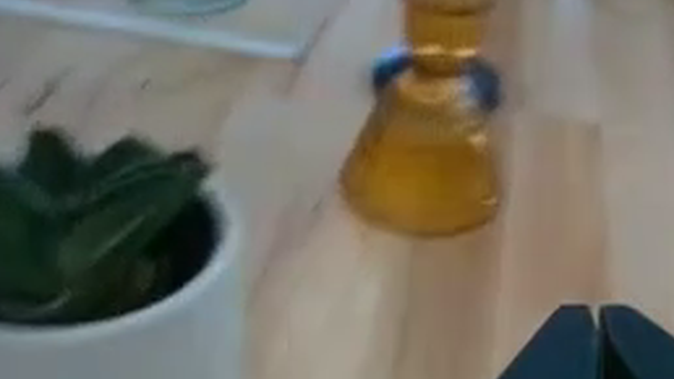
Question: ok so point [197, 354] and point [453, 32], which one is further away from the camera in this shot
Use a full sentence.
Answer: Of point [197, 354] and point [453, 32], the one sitting further away is point [453, 32].

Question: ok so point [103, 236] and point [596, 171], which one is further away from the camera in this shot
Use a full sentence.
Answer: Of point [103, 236] and point [596, 171], the one sitting further away is point [596, 171].

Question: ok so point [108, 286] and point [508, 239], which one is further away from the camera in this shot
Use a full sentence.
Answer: Of point [108, 286] and point [508, 239], the one sitting further away is point [508, 239].

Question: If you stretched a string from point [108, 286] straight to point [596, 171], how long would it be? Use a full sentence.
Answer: Point [108, 286] and point [596, 171] are 25.8 cm apart.

